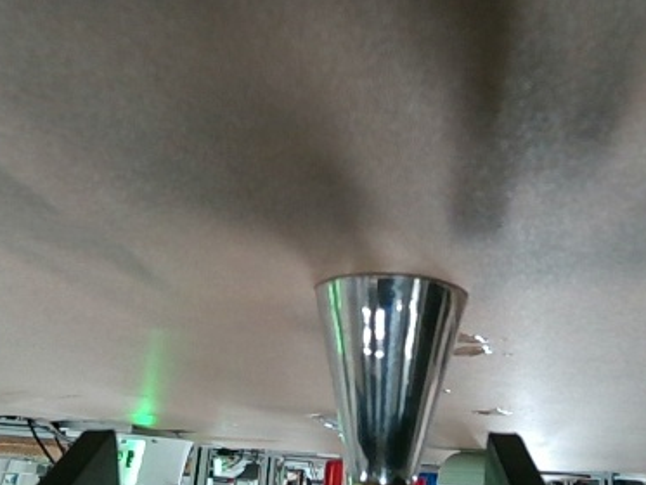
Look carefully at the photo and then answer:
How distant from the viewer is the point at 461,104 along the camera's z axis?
86mm

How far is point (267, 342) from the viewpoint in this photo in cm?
26.3

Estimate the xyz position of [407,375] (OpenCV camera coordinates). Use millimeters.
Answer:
(21, 32, 165)

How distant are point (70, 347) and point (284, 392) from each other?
156 millimetres

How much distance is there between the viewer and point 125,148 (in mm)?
106

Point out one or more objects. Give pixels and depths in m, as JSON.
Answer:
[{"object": "silver measuring cup", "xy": [381, 390], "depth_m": 0.165}]

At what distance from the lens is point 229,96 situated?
8.8cm

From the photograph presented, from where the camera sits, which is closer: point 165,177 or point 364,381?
point 165,177

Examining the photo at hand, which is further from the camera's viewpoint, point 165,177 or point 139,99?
point 165,177

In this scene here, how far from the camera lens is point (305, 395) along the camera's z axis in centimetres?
44.7

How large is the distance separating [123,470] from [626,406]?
3.146 ft

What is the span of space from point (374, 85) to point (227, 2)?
0.072ft

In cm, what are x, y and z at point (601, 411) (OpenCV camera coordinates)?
(17.2, 10.4, 41.1)

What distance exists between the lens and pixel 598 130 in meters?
0.089

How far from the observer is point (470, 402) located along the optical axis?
1.347ft

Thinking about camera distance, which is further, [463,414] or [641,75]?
[463,414]

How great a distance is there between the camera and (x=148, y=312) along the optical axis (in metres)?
0.225
